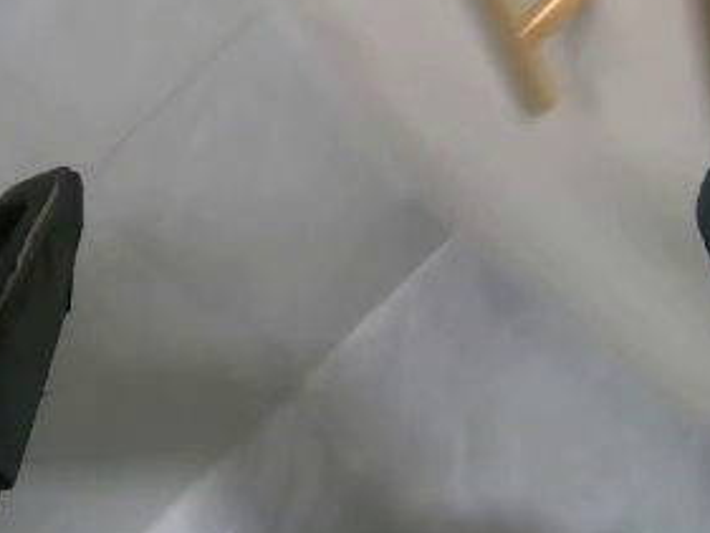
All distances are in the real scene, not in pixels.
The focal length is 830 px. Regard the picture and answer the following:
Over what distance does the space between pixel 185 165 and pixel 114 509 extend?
44.0 cm

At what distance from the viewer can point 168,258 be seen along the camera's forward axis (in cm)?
70.4

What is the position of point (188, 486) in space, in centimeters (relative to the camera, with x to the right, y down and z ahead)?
(-18.6, 24.5, 93.3)

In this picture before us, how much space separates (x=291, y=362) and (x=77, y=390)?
218 mm

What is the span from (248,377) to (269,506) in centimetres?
16.8

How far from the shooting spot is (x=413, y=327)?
0.91 meters

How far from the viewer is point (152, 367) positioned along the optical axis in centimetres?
78.6

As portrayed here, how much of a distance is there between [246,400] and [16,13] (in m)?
0.48

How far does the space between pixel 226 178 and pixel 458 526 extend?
40.3cm

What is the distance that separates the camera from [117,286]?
0.70 meters

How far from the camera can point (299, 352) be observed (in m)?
0.86

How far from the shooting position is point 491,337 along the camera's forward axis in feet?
2.84

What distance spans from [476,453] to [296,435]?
0.705ft

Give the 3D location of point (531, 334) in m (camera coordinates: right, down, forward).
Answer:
(0.179, 0.068, 0.845)

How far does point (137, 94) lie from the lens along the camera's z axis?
59.5 centimetres

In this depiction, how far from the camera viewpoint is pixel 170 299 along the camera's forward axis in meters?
0.73

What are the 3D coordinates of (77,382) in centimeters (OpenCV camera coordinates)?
(-25.4, 10.6, 75.7)

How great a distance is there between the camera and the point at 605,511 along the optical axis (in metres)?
0.74
